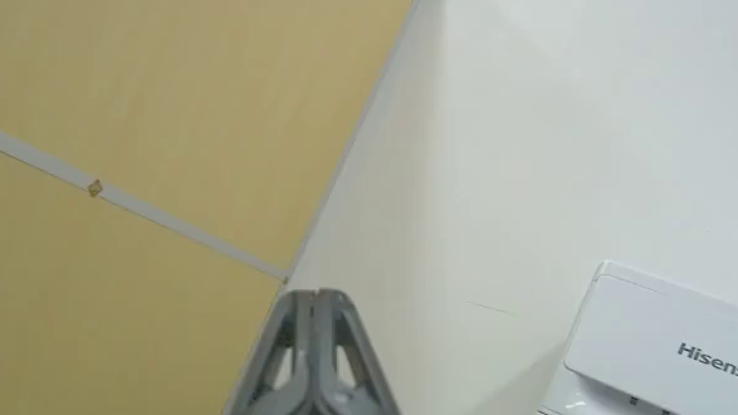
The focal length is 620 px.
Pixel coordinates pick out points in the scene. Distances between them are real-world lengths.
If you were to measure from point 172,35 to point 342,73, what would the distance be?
1.302ft

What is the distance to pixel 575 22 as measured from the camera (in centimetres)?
118.0

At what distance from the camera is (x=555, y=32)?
118.4 cm

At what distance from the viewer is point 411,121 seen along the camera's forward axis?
1.204 m

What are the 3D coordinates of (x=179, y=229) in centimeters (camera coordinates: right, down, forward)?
(-27.0, 3.1, 85.7)

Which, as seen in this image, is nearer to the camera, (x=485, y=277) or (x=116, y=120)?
(x=116, y=120)

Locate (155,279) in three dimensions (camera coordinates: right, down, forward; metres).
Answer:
(-0.302, 0.102, 0.844)

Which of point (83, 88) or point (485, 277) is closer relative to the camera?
point (83, 88)

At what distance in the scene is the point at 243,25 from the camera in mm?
844

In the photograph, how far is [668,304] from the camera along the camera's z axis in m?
0.480

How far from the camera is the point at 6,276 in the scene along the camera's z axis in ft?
2.107

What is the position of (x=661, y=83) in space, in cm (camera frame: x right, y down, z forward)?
(49.7, -20.9, 110.4)

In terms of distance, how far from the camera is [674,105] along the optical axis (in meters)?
1.088

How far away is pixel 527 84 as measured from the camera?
45.94 inches

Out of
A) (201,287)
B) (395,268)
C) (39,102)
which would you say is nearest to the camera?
(39,102)

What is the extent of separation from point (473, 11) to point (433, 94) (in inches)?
7.13

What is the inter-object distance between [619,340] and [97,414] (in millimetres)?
702

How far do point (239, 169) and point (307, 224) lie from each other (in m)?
0.247

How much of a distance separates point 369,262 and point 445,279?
0.146 m

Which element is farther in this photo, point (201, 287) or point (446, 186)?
point (446, 186)

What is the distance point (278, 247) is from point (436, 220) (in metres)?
0.291

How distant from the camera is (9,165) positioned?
1.994 ft

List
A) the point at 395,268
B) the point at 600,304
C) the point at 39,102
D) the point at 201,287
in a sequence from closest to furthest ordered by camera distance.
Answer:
the point at 600,304 → the point at 39,102 → the point at 201,287 → the point at 395,268
